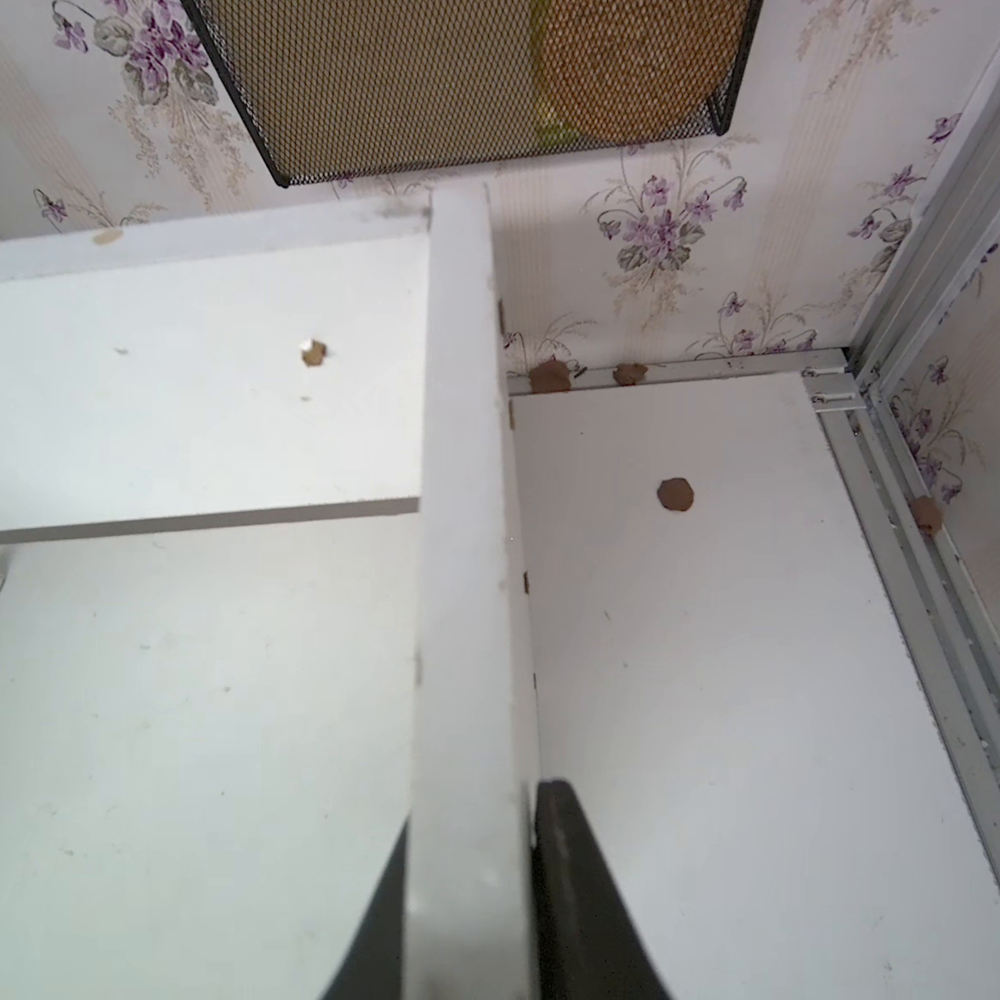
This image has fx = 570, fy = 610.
The approach depth from the fingertips to the round cork coaster @ <640, 41> is about 283 mm.
To face the round cork coaster @ <640, 41> head-on, the hand should translate 75 mm to the right and 146 mm up.
